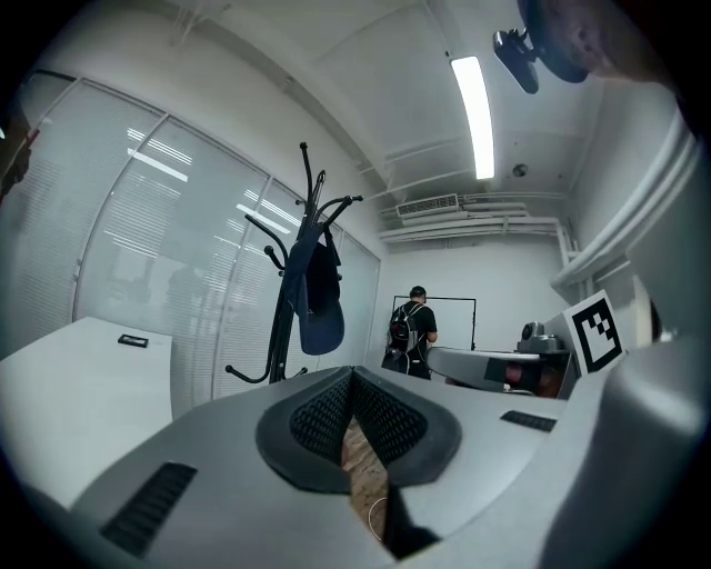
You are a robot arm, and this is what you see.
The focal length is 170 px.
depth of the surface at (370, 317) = 2.78 m
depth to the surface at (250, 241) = 1.24 m
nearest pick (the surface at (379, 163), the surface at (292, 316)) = The surface at (292, 316)
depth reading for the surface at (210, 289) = 1.00 m
